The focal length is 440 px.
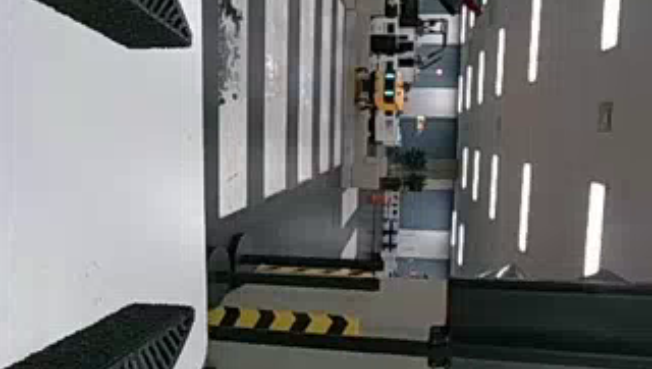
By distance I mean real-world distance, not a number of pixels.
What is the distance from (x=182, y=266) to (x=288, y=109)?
3.197m

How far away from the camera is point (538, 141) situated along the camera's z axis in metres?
5.548

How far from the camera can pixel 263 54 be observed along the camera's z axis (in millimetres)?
3020

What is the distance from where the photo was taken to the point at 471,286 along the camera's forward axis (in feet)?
4.855

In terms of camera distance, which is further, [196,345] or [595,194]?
[595,194]

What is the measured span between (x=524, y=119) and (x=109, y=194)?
21.951 feet

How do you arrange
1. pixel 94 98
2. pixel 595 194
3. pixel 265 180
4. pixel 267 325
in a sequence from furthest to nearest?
1. pixel 595 194
2. pixel 265 180
3. pixel 267 325
4. pixel 94 98

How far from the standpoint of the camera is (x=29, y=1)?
33.1 cm

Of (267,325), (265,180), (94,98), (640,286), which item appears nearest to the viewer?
(94,98)

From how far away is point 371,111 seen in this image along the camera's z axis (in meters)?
8.586

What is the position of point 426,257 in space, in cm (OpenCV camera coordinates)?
(271.3, 196.0, 1174.2)

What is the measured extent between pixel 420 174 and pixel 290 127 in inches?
322.70

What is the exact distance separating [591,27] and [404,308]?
11.039 ft

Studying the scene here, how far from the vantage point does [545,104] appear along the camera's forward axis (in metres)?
5.342

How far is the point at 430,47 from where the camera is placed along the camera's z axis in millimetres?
11125

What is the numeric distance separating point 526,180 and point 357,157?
8.948ft

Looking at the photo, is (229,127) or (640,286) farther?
(229,127)

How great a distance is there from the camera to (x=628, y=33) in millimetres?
3270

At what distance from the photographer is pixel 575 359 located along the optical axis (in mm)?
1293

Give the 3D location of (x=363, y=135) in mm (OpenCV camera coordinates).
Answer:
(686, -881, 7892)

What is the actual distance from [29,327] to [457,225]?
1167.4 cm

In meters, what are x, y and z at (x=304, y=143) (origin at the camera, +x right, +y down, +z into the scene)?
(-0.196, -0.391, 4.235)

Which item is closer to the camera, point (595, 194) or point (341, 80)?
point (595, 194)
